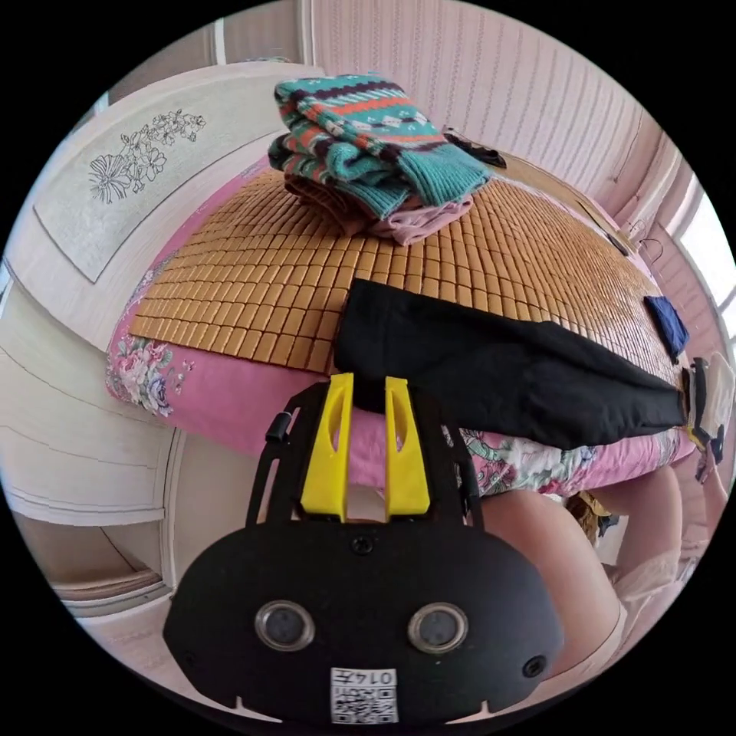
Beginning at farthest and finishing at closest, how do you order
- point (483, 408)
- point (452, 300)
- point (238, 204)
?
point (238, 204) → point (452, 300) → point (483, 408)

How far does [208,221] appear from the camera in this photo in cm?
41.4

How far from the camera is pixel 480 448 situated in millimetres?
242

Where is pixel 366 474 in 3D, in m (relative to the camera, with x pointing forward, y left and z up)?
(0.244, 0.006, -0.120)

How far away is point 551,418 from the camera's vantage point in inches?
8.73

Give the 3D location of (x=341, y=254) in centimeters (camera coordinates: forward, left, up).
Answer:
(33.5, 5.1, 20.5)

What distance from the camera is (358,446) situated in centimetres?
24.6

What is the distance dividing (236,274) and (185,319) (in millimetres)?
126

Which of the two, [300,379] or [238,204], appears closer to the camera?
[300,379]

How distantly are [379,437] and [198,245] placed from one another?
609 millimetres

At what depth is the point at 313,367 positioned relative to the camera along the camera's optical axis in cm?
26.6

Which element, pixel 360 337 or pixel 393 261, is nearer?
pixel 360 337

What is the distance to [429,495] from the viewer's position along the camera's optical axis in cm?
6.3

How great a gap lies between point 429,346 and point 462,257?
22.0 cm

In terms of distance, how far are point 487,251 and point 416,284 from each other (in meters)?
0.204

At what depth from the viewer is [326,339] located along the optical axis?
280 mm

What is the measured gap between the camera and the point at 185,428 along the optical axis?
265mm

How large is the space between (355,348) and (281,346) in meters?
0.107

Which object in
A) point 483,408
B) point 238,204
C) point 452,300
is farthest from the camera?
point 238,204

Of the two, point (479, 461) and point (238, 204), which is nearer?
point (479, 461)

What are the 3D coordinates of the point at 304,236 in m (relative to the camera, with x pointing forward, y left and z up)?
(0.360, 0.130, 0.270)

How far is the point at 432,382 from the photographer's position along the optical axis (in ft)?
0.790

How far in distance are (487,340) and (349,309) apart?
186mm
